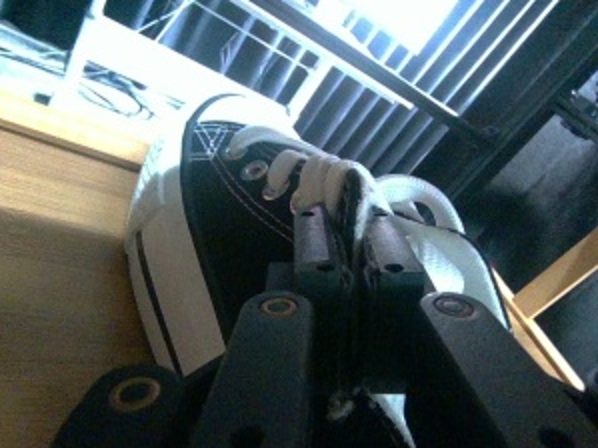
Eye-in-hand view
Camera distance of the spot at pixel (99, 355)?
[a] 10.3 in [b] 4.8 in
b
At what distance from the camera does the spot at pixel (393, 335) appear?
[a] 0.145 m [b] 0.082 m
b
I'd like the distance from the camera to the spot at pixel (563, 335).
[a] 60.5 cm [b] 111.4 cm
b
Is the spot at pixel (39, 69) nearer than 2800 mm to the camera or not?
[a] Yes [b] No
a
